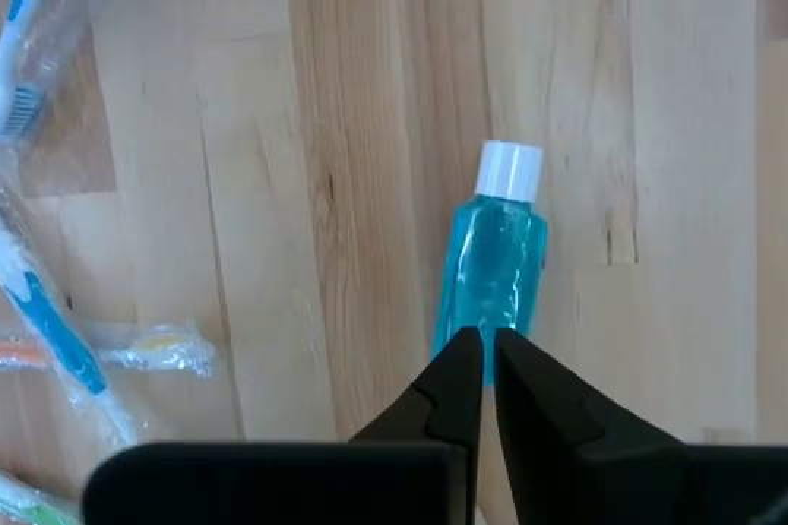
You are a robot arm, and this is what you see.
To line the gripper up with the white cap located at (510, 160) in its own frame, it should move 14mm right and 32mm up.
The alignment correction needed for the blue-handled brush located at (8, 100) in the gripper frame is 187mm left and 51mm up.
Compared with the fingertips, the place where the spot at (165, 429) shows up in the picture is lower.
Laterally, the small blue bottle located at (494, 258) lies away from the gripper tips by 9mm right.
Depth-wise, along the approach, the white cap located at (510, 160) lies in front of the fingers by 74mm.
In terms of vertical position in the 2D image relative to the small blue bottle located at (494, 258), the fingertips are further down.
